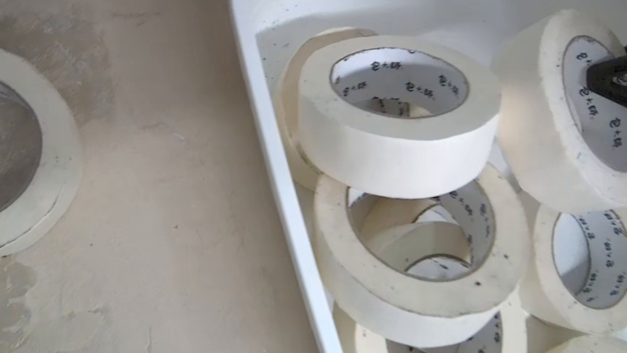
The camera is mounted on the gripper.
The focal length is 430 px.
The distance from the camera to the cream-coloured masking-tape roll near (396, 156) is two hundred fourteen millimetres.
The cream-coloured masking-tape roll near (396, 156) is roughly one hundred four millimetres across.
